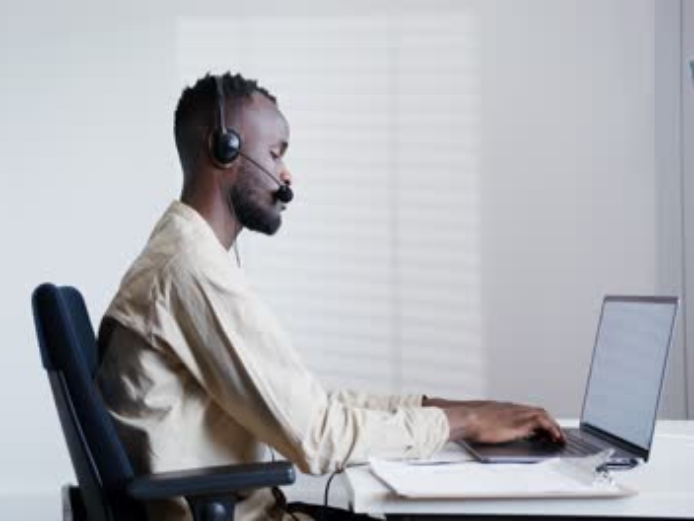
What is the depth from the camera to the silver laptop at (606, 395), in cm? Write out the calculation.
Edges: (461, 443), (652, 441)
Actual size parallel to the image plane ≈ 28.7 cm
Size in the image = sqrt((652 - 461)^2 + (443 - 441)^2) = 191 px
Focal length ≈ 1210 px
Distance = focal length * actual size / size in the image = 1210 * 28.7 / 191 = 181.8 cm
